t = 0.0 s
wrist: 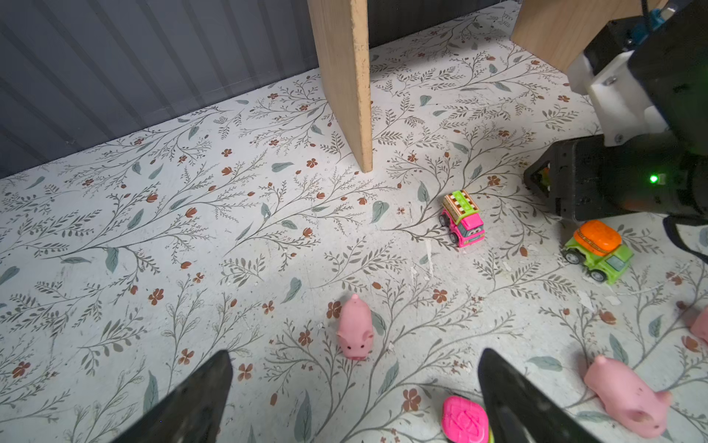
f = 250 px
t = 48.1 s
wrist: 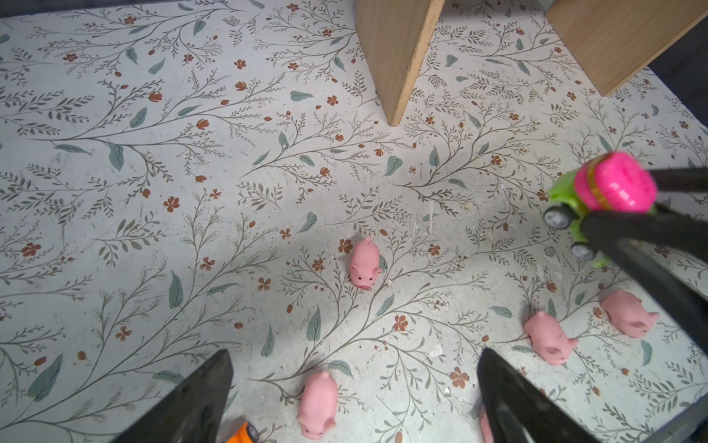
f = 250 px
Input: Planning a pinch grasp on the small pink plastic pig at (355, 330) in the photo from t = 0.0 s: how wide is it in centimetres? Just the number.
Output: 3.1
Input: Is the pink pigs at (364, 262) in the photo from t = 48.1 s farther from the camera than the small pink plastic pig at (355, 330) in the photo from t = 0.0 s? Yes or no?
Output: Yes
